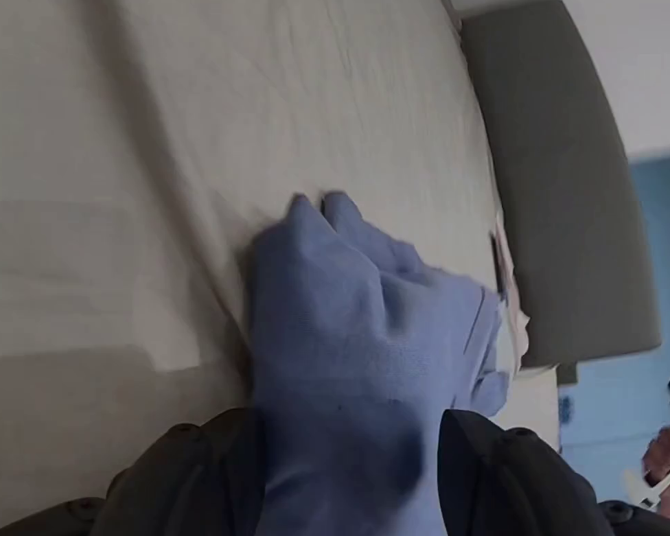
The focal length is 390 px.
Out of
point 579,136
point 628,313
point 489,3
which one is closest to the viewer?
point 628,313

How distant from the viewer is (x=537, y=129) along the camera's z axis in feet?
4.000

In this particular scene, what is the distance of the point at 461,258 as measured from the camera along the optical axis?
54.4cm

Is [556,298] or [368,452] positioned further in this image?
[556,298]

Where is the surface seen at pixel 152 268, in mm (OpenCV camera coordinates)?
(-54, 0, 108)

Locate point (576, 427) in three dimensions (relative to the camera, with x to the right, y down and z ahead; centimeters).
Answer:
(293.5, 201.3, 396.6)

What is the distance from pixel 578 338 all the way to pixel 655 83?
105.2cm

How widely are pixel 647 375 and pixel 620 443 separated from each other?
2.924 feet

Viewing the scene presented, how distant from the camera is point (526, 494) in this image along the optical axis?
63 millimetres

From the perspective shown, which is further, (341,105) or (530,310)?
(530,310)

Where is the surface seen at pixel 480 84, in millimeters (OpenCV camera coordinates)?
(570, -721, 1350)

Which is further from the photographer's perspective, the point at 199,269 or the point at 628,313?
the point at 628,313

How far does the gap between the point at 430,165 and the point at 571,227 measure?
943mm

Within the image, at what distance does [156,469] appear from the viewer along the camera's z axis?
2.79 inches

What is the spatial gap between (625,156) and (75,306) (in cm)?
151.9

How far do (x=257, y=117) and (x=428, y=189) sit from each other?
0.998 feet

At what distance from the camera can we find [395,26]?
426 mm

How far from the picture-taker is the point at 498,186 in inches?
50.18

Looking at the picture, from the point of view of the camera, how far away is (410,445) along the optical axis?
0.120 metres

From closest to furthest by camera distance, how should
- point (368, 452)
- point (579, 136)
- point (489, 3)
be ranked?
point (368, 452) < point (579, 136) < point (489, 3)

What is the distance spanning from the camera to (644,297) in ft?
3.203

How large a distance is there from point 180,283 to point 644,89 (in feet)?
5.612

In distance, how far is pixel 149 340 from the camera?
0.104 meters
